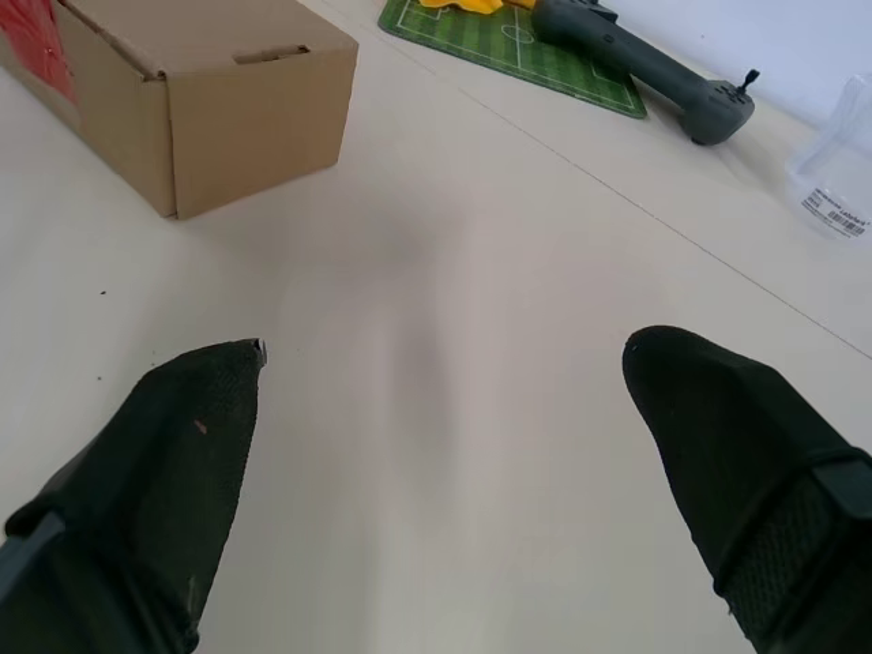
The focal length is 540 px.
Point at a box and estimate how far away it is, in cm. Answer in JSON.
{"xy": [213, 101], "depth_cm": 19.4}
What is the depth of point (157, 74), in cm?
17.7
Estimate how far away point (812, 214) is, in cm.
43.5
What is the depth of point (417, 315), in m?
0.23
